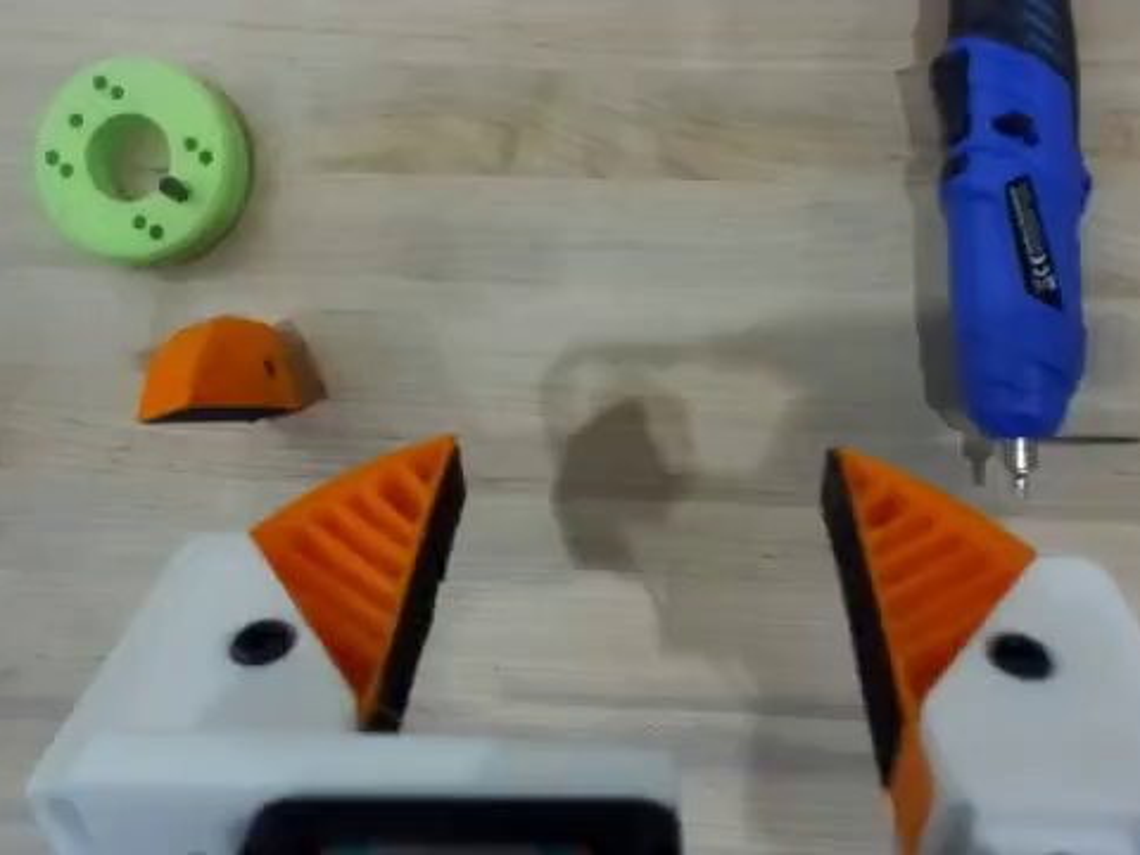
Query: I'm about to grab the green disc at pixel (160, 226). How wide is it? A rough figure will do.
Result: 0.09 meters
